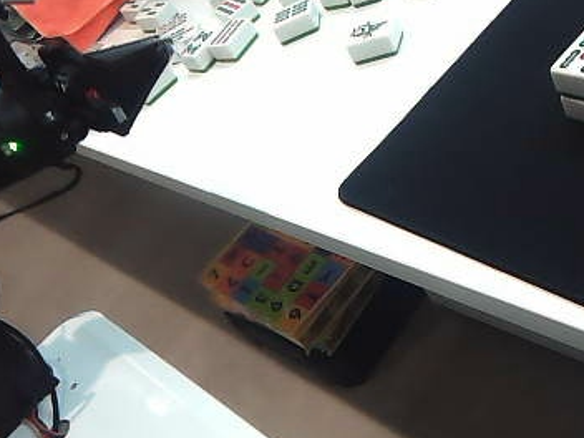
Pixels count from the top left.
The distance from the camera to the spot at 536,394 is 4.0 feet.
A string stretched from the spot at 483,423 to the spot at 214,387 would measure 2.0 feet.
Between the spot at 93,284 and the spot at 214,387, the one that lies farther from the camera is the spot at 93,284.
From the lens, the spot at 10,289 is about 7.5 feet away.
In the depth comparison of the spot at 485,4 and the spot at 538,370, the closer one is the spot at 485,4.
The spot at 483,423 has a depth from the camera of 4.0 feet.
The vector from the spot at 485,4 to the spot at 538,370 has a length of 2.6 feet.
